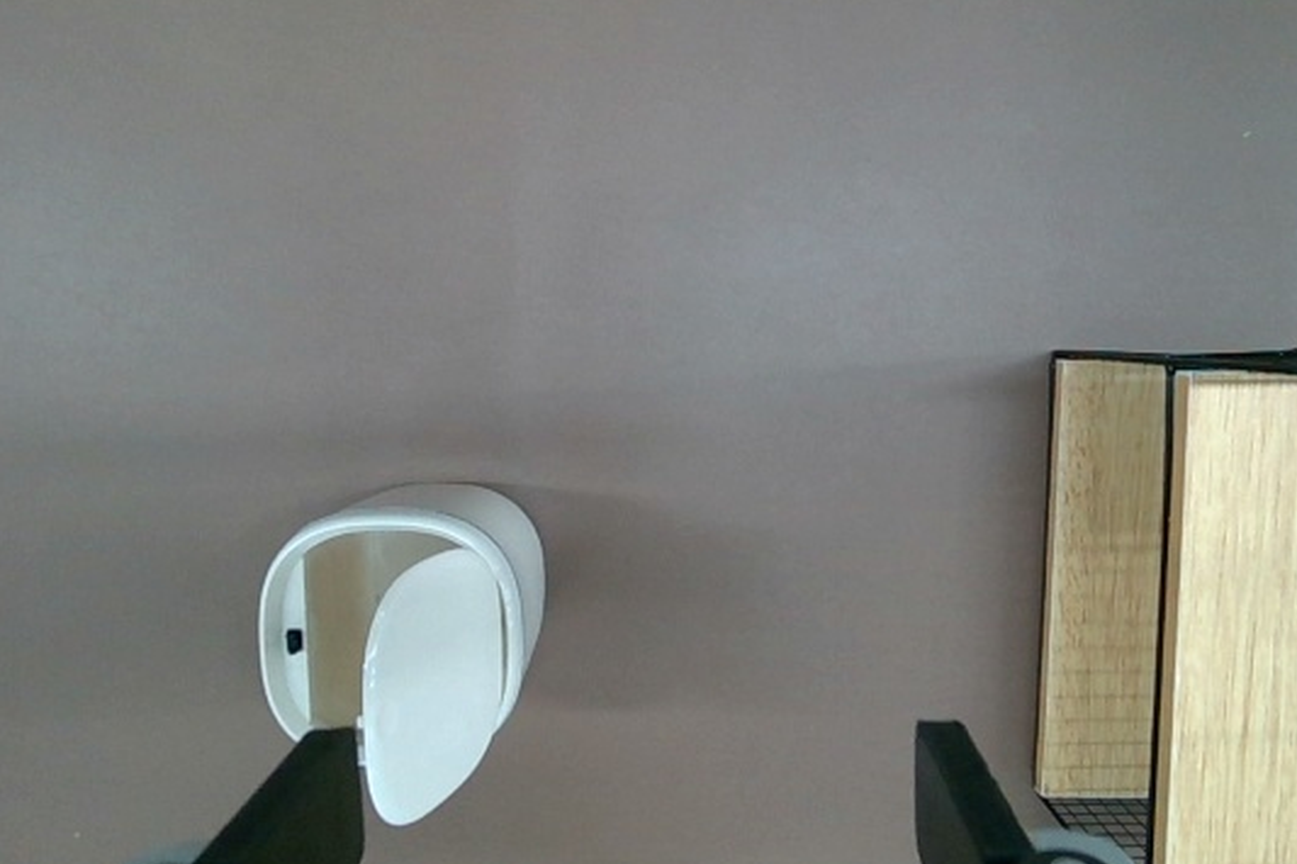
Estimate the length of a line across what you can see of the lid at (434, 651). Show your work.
Actual span ≈ 11.3 cm
Edge pixels: (434, 558), (434, 806)
Apparent span = 806 − 558 = 248 px
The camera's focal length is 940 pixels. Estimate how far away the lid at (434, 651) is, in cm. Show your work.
Depth = focal length × actual span / apparent span = 940 × 11.3 / 248 = 42.8 cm
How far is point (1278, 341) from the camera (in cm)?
61.9
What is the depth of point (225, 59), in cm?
58.7
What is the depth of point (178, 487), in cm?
60.5
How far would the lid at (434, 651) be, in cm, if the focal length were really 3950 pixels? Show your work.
Depth = focal length × actual span / apparent span = 3950 × 11.3 / 248 = 180.0 cm
